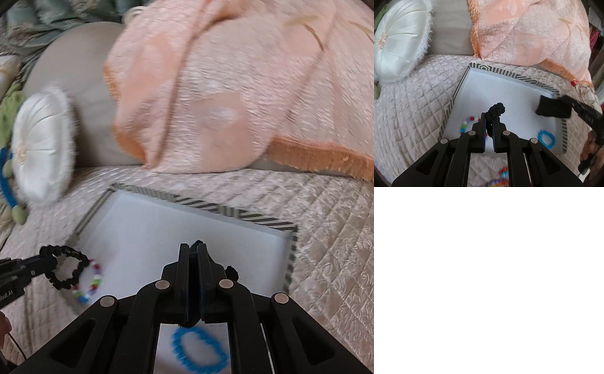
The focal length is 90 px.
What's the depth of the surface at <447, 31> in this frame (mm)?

The surface at <447, 31> sits about 277 mm away.

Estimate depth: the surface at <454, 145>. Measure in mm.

Close to 65 mm.

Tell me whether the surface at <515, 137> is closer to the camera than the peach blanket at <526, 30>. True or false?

true

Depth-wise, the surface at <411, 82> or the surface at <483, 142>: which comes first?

It looks like the surface at <483, 142> is nearer.

